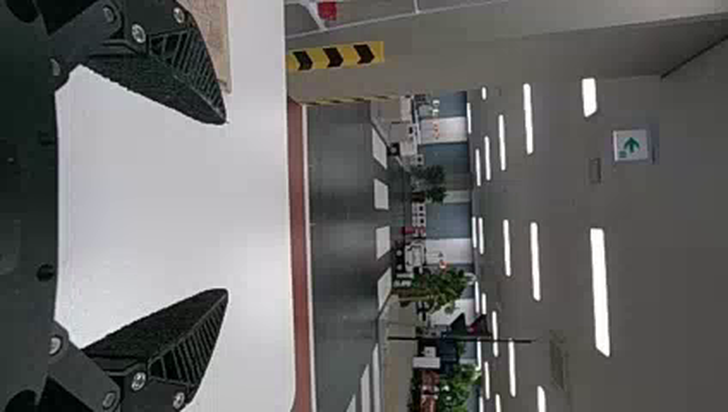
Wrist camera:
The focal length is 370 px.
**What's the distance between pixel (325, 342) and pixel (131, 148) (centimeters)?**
My estimate is 351.4 centimeters.

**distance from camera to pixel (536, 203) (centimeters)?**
Maybe 603.2 centimeters.

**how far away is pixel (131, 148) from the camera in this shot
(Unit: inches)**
The camera is 13.2 inches from pixel (131, 148).

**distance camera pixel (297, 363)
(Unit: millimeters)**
Close to 2875 millimeters.

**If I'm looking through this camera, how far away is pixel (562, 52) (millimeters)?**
2214 millimeters, roughly.

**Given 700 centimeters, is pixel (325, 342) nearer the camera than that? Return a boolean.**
True

